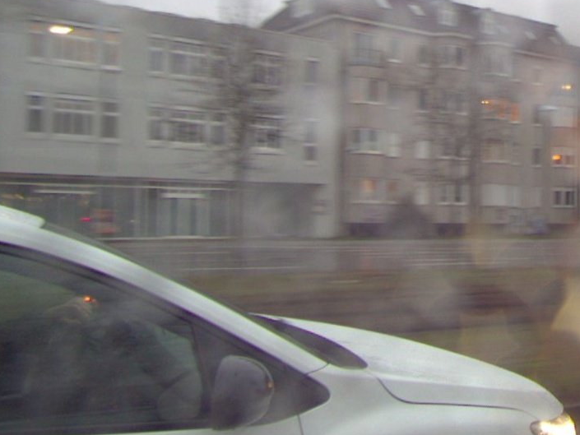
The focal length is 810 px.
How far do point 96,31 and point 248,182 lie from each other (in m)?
10.6

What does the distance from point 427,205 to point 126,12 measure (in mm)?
22127

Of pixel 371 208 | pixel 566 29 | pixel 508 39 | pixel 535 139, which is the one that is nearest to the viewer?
pixel 566 29

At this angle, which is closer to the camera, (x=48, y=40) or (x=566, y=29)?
(x=566, y=29)

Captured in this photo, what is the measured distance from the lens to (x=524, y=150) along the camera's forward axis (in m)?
56.8

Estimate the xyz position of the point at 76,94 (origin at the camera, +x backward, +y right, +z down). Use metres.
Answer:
(-39.94, -9.75, -5.56)

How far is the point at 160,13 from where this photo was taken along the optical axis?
41676 mm

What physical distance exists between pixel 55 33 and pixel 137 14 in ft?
13.0

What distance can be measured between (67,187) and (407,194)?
65.1 feet

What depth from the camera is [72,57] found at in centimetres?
3981

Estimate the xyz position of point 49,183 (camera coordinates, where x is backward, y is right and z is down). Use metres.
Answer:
(-39.84, -10.87, -1.55)

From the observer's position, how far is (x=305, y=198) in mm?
47444

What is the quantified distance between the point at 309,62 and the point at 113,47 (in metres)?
13.7

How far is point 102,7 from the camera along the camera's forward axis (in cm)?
4026

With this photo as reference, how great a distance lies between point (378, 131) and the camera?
49.2 m

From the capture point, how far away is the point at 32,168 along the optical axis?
39.4 metres

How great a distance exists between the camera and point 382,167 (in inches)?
1991

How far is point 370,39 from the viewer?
1971 inches

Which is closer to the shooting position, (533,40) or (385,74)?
(385,74)

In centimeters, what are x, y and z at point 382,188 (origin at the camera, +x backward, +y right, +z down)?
(-5036, 580, -176)

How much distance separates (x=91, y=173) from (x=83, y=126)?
3.31 metres

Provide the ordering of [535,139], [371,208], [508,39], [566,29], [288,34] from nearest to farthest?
[566,29], [288,34], [371,208], [508,39], [535,139]

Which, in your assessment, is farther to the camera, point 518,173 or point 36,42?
point 518,173
